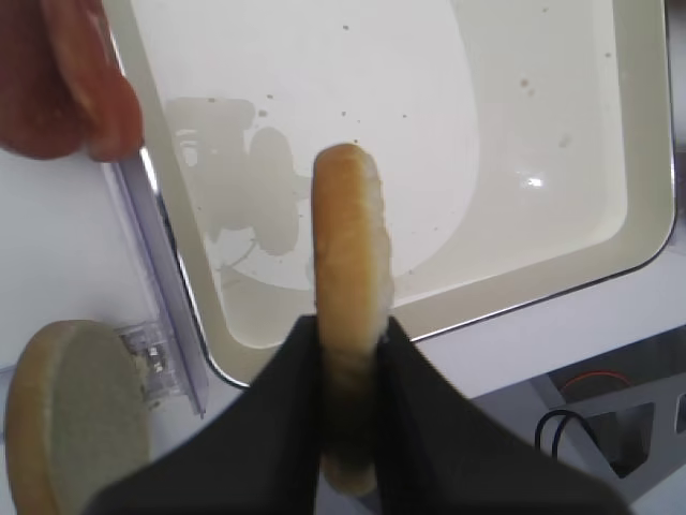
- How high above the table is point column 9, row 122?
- Its height is 5.7 centimeters.
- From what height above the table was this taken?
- It's 25.6 centimeters up.
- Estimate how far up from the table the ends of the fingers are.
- The tips are 14.7 centimeters up.
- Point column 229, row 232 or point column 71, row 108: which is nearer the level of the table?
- It's point column 229, row 232.
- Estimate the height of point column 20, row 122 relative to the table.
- Its height is 5.4 centimeters.
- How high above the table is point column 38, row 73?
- It's 4.2 centimeters up.
